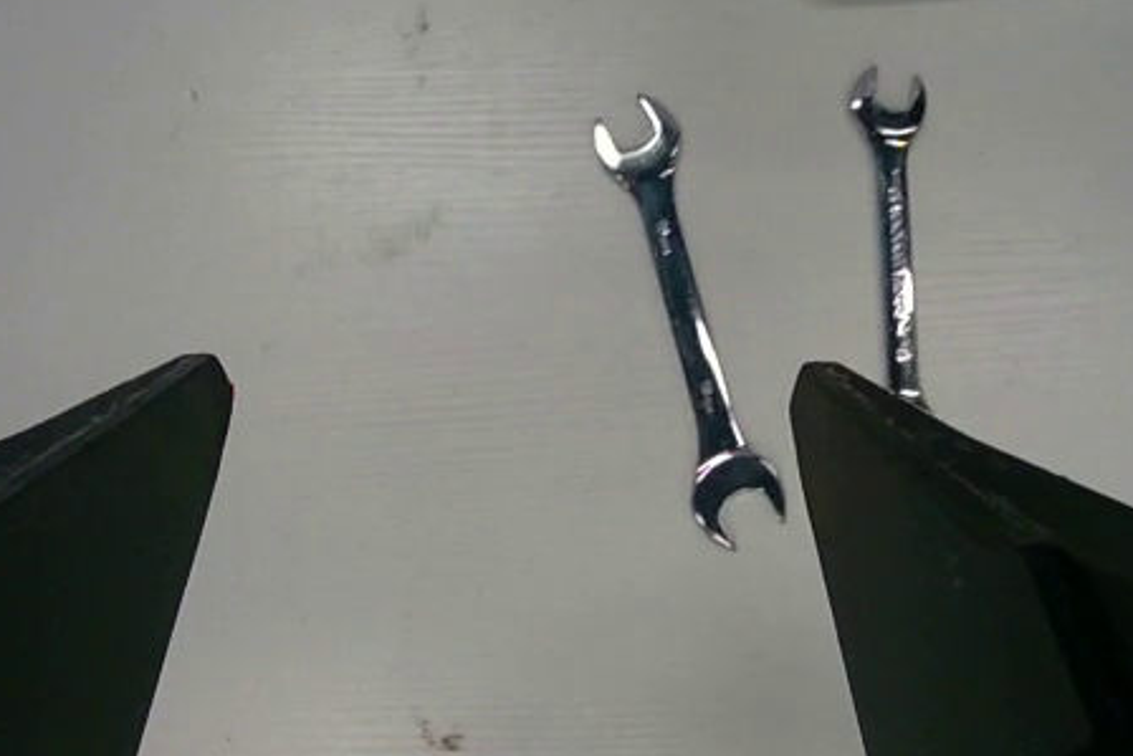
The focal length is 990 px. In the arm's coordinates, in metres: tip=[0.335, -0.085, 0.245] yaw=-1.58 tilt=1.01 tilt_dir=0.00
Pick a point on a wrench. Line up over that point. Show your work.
Wrench: at (732, 469)
Spot straight below the gripper: (543, 388)
Error right in the picture ≈ 0.070 m
Error up in the picture ≈ -0.030 m
Picture right, in the arm's axes = (cos(yaw), sin(yaw)) = (cos(-1.58), sin(-1.58)) = (-0.009, -1.000)
Picture up, in the arm's axes = (-sin(yaw), cos(yaw)) = (1.000, -0.009)
Move = error right · picture right + error up · picture up = 0.070 · (-0.009, -1.000) + (-0.030) · (1.000, -0.009) = (-0.031, -0.070) m
Goal = tip + move = (0.335, -0.085) + (-0.031, -0.070) = (0.304, -0.155) m
Length of the move = √((-0.031)² + (-0.070)²) = 0.077 m
Lined up before the move (within 0.02 m)? 0.077 ≥ 0.02, so no
